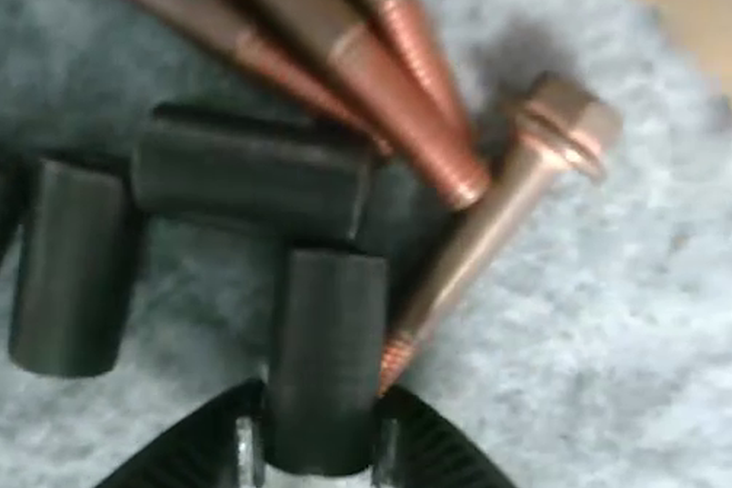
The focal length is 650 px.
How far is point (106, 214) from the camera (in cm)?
9.8
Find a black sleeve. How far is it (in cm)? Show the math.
Location: (325, 343)
Edge pixels: (310, 474), (339, 251)
Span in pixels = √((339 − 310)² + (474 − 251)²) = 225 px
True span ≈ 3.4 cm
Depth = focal length × true span / span in pixels = 650 × 3.4 / 225 = 9.8 cm
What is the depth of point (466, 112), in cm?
10.2
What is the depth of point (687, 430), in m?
0.122
